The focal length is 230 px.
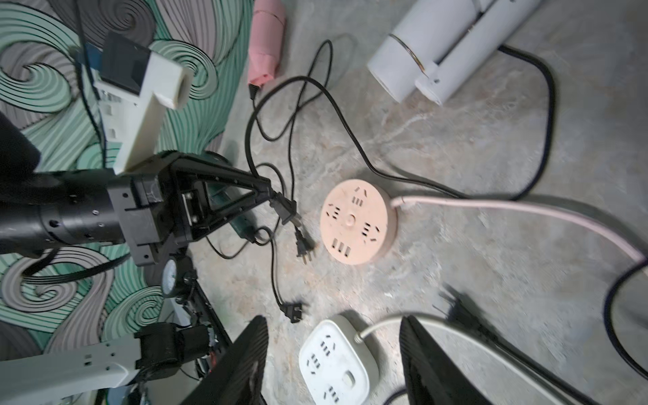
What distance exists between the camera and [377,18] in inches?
14.54

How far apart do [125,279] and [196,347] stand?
33.5 centimetres

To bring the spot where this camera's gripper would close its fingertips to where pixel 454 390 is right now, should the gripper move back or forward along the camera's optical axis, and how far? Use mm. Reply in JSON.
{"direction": "back", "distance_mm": 35}

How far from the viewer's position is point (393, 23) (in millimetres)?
350

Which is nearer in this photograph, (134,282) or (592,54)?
(592,54)

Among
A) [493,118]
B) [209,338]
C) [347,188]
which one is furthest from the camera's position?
[209,338]

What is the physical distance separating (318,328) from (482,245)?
0.230 metres

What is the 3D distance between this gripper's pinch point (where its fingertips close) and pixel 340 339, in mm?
234

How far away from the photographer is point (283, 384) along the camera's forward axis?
1.257ft

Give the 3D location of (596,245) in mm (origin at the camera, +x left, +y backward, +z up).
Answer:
(-229, -194, -36)

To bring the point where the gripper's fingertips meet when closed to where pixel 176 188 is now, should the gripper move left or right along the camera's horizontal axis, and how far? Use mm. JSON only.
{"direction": "left", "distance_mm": 125}

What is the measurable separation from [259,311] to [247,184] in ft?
1.070

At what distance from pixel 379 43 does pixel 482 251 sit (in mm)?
316

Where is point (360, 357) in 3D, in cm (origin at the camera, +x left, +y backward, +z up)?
(-3.9, -28.0, -18.0)

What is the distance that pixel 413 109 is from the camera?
12.22 inches

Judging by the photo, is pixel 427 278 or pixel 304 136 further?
pixel 304 136

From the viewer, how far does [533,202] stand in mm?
223

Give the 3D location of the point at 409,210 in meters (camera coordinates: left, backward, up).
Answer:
(-0.103, -0.295, -0.012)

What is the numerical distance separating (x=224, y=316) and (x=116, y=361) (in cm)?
18.2

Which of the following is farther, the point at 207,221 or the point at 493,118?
the point at 493,118

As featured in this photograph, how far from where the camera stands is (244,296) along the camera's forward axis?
48.2 cm

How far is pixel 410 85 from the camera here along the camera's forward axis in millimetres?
277

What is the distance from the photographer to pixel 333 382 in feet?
0.962

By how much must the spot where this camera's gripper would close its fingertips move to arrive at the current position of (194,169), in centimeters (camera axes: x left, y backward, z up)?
(11.2, -9.3, 7.4)

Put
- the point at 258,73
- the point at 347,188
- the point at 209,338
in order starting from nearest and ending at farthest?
the point at 347,188 < the point at 258,73 < the point at 209,338

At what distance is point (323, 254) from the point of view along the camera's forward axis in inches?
14.60

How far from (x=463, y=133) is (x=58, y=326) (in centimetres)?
94.6
